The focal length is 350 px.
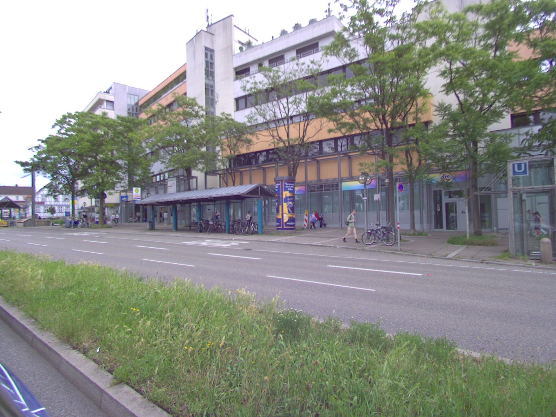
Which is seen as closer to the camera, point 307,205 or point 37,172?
point 307,205

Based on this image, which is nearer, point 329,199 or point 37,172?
point 329,199

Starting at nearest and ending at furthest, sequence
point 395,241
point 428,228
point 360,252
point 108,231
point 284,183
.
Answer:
point 360,252 → point 395,241 → point 284,183 → point 428,228 → point 108,231

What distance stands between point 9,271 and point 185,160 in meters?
22.9

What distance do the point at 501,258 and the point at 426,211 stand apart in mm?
16125

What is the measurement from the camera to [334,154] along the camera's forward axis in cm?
2987

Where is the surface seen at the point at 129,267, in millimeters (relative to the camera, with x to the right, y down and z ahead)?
(-4470, 1732, 10538)

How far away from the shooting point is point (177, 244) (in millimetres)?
21281

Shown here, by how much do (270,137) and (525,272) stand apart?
75.2 ft

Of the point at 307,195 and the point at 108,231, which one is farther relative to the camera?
the point at 108,231

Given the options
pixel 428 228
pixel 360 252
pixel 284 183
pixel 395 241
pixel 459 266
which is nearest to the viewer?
pixel 459 266

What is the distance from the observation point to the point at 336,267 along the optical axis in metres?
11.0

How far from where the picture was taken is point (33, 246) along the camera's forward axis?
738 inches

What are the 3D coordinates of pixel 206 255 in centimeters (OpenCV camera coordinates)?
(-299, 192, 1470)

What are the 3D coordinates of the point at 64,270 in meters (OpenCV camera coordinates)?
(-4.35, 1.23, 7.17)

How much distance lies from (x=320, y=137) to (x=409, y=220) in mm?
11379

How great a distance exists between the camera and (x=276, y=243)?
20.7m

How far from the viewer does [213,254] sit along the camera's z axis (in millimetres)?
15236

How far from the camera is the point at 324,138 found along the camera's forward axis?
1310 inches

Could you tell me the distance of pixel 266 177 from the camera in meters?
37.5

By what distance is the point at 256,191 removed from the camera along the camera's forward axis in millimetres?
27228

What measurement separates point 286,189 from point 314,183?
7.76 meters

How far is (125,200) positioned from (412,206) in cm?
4411
